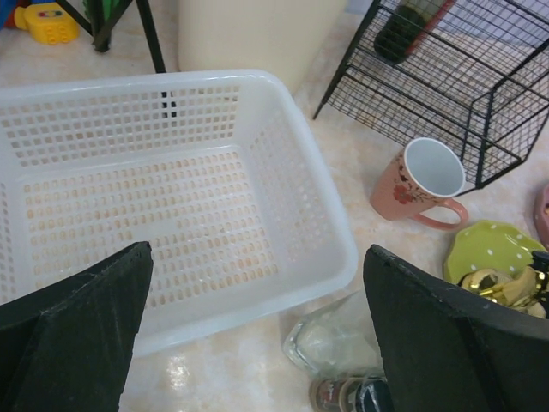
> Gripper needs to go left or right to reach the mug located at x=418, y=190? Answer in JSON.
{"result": "right"}
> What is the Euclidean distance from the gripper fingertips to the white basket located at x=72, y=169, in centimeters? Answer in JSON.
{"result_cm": 35.3}
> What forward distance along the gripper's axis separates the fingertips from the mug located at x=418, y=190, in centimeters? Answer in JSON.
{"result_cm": 20.4}
